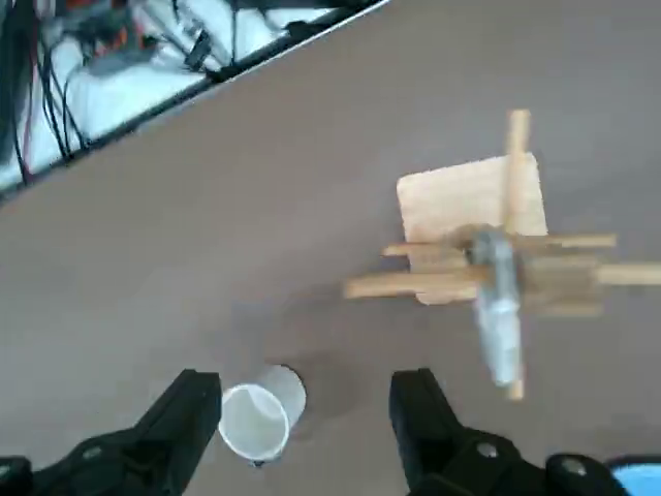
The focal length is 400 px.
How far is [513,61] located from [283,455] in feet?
1.95

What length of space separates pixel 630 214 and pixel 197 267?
0.55 metres

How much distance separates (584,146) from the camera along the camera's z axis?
0.45m

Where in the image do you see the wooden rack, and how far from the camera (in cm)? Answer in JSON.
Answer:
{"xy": [513, 174], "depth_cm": 24.8}

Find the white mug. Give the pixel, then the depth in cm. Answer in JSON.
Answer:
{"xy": [255, 419], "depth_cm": 54.1}

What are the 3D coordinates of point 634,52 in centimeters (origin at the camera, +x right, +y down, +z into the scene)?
(32.3, -21.5, 42.6)

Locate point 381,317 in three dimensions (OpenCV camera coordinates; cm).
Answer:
(6.2, 8.5, 52.1)

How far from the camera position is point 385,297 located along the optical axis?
516 mm

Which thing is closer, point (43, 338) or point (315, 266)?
point (315, 266)

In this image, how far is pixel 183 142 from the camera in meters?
0.56

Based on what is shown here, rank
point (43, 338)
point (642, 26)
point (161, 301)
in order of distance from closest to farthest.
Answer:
point (642, 26) → point (161, 301) → point (43, 338)

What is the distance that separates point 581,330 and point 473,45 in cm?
35.6

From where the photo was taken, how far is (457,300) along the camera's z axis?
490 mm

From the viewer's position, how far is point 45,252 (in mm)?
639

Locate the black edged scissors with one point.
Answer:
(497, 314)

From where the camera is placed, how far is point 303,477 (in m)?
0.57

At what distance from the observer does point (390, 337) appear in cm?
52.0

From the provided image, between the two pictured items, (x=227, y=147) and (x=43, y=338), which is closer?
(x=227, y=147)

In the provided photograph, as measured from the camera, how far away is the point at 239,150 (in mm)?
543

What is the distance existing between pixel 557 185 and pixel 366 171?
0.22 m
